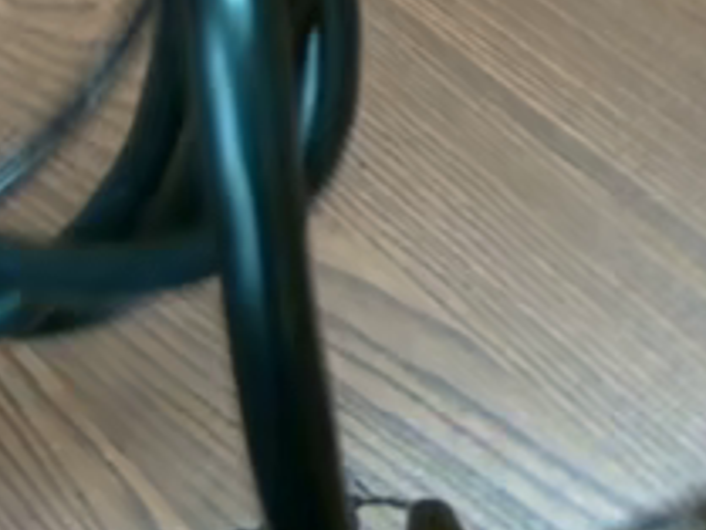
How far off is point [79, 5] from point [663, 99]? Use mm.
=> 259 mm
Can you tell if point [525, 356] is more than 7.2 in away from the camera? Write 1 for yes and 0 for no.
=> 1
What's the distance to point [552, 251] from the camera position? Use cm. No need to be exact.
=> 43 cm
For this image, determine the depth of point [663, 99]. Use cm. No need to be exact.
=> 45 cm
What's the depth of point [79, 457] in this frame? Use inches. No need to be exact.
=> 16 in
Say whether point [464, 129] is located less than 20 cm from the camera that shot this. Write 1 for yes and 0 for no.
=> 0
